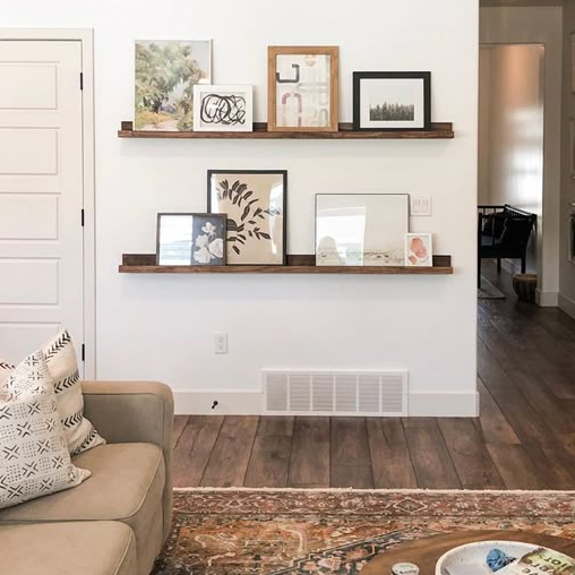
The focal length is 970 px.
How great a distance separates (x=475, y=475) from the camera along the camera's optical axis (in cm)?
419

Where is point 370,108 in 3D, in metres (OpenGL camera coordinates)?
(0.43, 0.92, -4.98)

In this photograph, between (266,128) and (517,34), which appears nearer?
(266,128)

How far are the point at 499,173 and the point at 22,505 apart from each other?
9.80 metres

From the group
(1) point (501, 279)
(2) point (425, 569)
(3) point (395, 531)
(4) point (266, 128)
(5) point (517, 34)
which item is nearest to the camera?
(2) point (425, 569)

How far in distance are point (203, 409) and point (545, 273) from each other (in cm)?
452

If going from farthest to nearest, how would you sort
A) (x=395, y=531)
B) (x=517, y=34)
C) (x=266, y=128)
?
1. (x=517, y=34)
2. (x=266, y=128)
3. (x=395, y=531)

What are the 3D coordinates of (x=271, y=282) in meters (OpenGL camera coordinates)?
(-0.09, 0.03, -5.16)

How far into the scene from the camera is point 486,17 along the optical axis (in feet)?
27.6

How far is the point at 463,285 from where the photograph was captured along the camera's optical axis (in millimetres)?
5099

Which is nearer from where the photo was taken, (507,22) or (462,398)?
(462,398)

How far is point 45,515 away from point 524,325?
5.70 metres

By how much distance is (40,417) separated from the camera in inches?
105

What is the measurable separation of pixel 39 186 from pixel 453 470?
261cm

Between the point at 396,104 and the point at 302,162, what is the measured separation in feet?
1.87

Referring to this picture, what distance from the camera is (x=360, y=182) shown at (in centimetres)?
508

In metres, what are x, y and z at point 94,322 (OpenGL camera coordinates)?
(-1.03, -0.18, -5.24)

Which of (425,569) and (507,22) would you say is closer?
(425,569)

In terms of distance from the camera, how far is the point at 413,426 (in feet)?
16.4

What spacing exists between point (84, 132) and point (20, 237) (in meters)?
0.65

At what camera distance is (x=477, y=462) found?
14.4 ft

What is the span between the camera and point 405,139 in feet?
16.4

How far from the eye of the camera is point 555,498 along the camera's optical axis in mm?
3856
